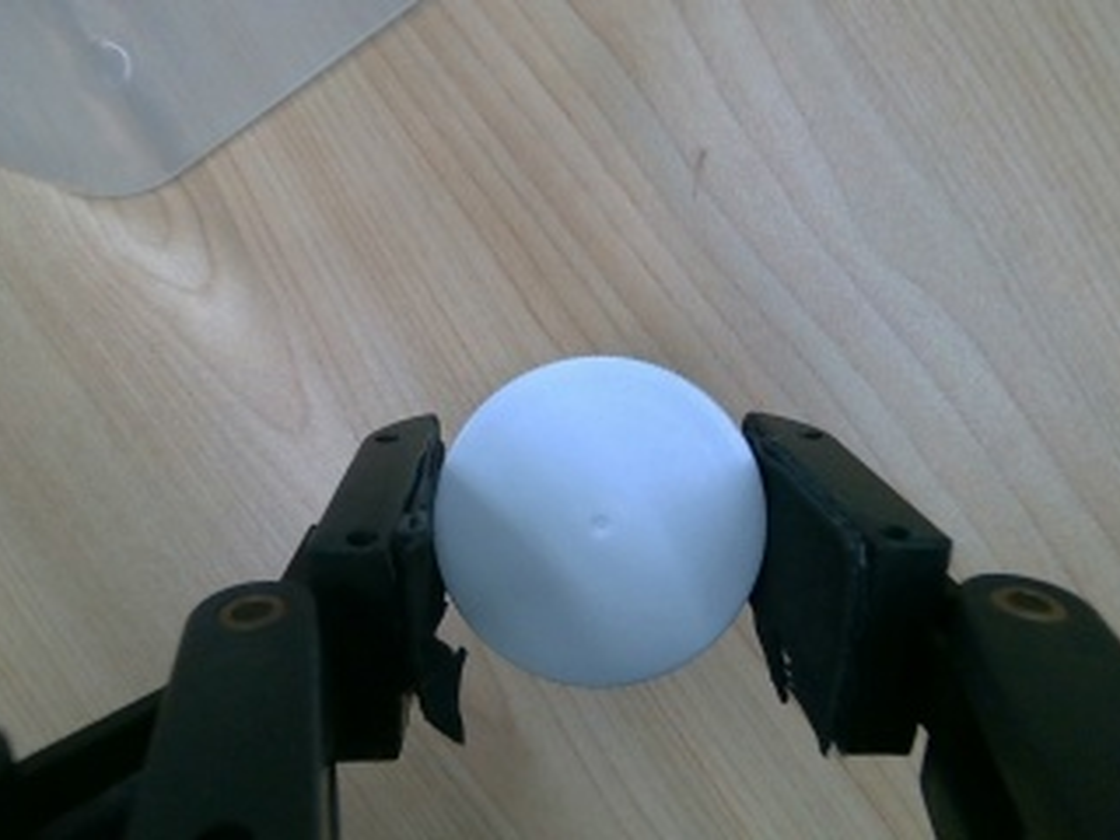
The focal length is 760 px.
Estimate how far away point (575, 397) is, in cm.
9.0
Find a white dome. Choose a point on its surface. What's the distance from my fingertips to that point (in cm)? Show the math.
Where the fingertips would meet: pixel (586, 478), depth ~ 11.2 cm
White dome: pixel (600, 509), depth ~ 8.7 cm
Forward = object depth - fingertip depth = 8.7 - 11.2 = -2.5 cm
Right of the fingertips ~ 0.0 cm
Down from the fingertips ~ 0.2 cm
Straight-line distance = sqrt(forward**2 + right**2 + down**2) = sqrt((-2.5)**2 + 0.0**2 + 0.2**2) = 2.5 cm
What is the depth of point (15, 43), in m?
0.16
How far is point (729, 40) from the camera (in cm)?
15.7
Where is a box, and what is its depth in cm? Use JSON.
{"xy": [50, 89], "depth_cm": 16.1}
